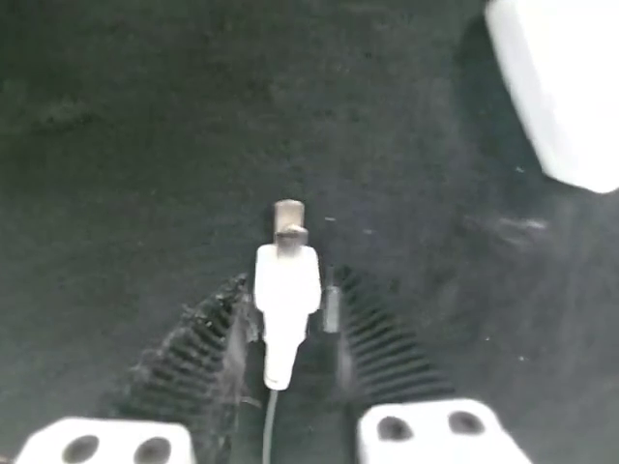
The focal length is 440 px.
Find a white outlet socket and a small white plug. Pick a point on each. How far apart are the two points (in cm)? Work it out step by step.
White outlet socket: pixel (561, 87), depth ≈ 9.3 cm
Small white plug: pixel (287, 280), depth ≈ 10.9 cm
Offset across the image ≈ 7.2 cm
Depth offset = 10.9 − 9.3 = 1.6 cm
Straight-line distance = √(offset across the image² + depth offset²) = √(7.2² + 1.6²) = 7.4 cm
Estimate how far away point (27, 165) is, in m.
0.100
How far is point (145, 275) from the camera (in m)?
0.112
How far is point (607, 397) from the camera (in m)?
0.148
